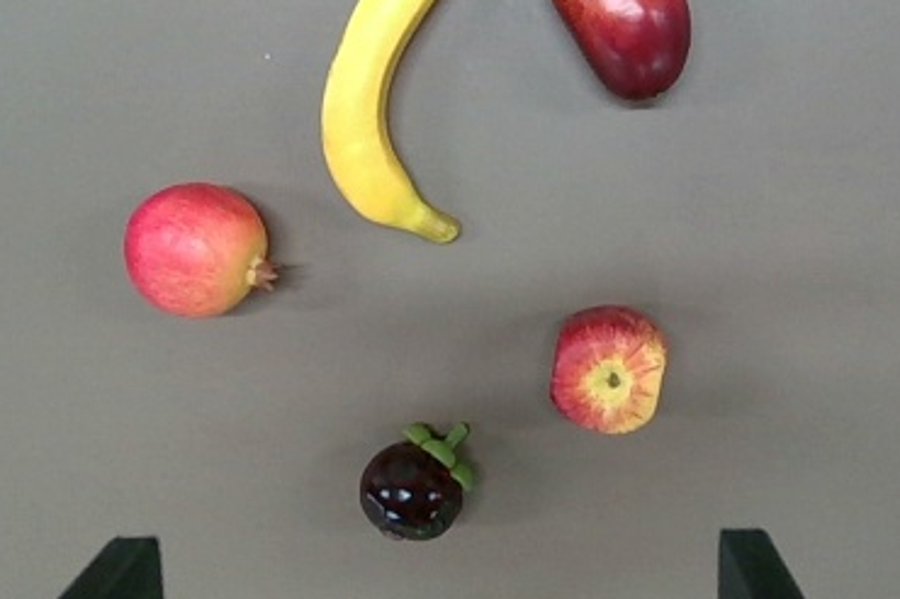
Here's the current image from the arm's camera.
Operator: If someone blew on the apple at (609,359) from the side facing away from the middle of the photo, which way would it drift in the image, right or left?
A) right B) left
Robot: B) left
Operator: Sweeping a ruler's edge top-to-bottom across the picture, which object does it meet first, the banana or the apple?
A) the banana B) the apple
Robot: A) the banana
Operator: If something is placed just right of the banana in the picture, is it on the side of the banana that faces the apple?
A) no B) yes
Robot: B) yes
